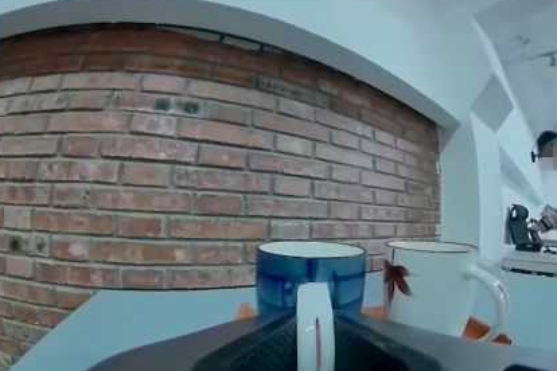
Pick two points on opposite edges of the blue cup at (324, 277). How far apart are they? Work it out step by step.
Real size ≈ 6.6 cm
Opposite edges: (256, 277), (363, 277)
Size in pixels = 363 − 256 = 107 px
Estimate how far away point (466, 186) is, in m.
0.794
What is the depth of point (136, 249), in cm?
36.7
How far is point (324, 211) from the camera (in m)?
0.589
